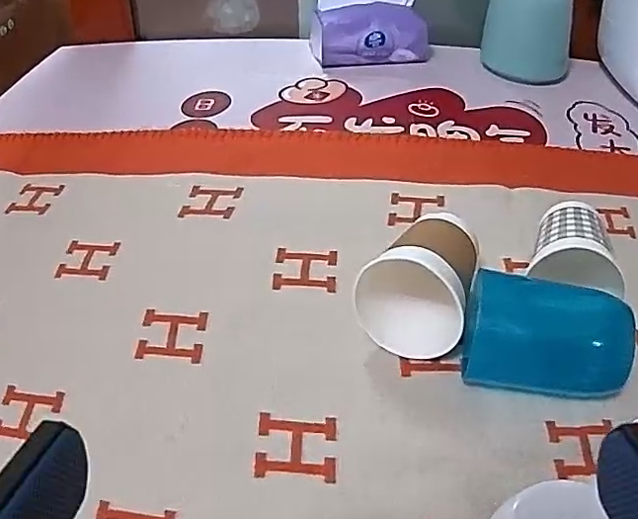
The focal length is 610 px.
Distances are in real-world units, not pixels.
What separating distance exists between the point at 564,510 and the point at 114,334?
304 millimetres

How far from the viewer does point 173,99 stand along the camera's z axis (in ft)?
2.160

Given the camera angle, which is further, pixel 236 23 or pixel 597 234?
pixel 236 23

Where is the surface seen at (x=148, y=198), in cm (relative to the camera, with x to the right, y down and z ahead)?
(-14.8, -5.3, 51.2)

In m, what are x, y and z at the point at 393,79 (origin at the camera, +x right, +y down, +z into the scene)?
(0.087, -0.210, 0.687)

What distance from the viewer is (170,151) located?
570 millimetres

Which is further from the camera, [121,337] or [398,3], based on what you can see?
[398,3]

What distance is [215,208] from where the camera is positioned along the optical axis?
1.644 ft

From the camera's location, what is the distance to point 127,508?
302 millimetres

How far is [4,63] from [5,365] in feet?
2.551

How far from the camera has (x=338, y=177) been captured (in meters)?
0.534

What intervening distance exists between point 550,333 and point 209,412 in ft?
0.673

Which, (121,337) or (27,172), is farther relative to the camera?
(27,172)

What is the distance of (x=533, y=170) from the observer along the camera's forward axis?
0.544 metres

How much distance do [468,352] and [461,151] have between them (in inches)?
11.05

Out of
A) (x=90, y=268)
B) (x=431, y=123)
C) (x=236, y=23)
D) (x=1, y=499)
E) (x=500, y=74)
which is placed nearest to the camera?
(x=1, y=499)

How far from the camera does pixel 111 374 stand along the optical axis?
37.2 cm

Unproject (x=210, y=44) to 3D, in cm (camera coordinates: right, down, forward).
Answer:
(-14.7, -28.9, 77.8)

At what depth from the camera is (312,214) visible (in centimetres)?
49.3

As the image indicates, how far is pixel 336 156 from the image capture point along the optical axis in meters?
0.559

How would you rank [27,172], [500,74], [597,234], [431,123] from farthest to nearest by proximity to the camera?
[500,74], [431,123], [27,172], [597,234]

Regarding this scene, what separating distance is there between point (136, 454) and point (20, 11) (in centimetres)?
84.3

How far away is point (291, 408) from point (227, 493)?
6.7 cm
